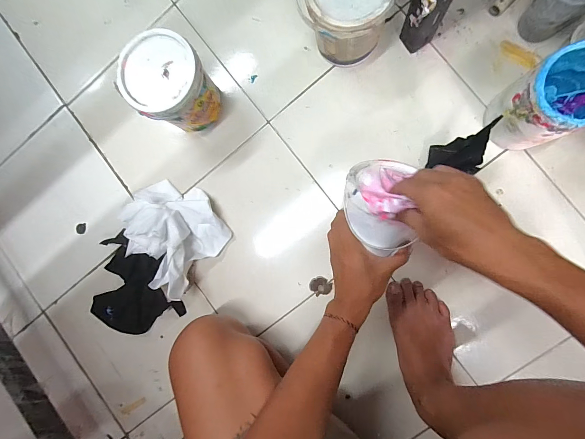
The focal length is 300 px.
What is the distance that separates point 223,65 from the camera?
55.1 centimetres

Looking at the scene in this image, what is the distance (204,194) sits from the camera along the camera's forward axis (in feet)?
1.82

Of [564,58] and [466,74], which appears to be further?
[466,74]

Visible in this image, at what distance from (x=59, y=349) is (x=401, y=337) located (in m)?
0.69

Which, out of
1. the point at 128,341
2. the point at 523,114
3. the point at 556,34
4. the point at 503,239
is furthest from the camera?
the point at 128,341

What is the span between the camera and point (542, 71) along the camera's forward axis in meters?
0.36

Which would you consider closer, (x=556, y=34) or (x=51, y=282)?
(x=556, y=34)

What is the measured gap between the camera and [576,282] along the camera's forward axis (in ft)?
0.79

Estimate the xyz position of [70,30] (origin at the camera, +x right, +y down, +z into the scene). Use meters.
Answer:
(-0.456, -0.387, 0.605)

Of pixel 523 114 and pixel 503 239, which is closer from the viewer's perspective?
pixel 503 239

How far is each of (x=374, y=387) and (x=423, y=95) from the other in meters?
0.52

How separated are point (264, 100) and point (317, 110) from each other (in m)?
0.10

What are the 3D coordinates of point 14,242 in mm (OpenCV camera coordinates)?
(-574, 48, 610)

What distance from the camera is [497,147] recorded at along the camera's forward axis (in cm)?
50.0

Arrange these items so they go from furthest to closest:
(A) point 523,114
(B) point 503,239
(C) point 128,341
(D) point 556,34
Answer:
(C) point 128,341
(D) point 556,34
(A) point 523,114
(B) point 503,239

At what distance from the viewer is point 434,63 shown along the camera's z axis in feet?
1.67

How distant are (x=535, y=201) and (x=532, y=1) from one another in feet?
1.05

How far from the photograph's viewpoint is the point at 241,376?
398 millimetres

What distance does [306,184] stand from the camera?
54.1cm

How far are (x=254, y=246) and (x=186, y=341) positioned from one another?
19.7 cm

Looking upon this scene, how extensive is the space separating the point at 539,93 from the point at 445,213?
0.24m

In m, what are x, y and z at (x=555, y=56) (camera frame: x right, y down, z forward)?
(0.317, -0.196, 0.355)

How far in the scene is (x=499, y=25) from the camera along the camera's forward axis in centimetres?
49.3
